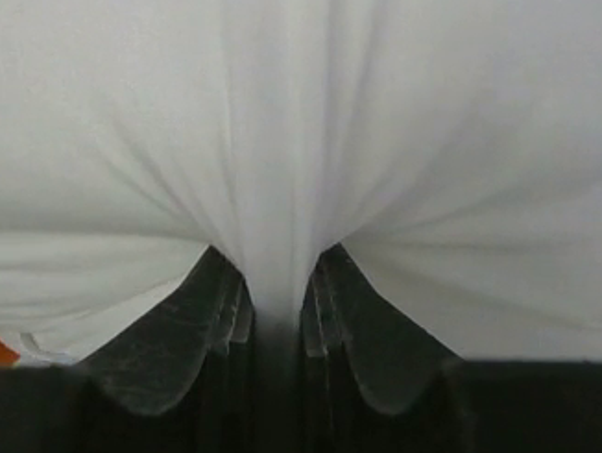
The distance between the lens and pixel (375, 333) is 3.6 in.
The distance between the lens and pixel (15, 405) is 1.3 in.
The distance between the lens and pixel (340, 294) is 4.1 in.
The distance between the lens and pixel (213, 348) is 3.4 in.
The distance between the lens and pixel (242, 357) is 3.7 in.
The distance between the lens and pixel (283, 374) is 4.1 in.
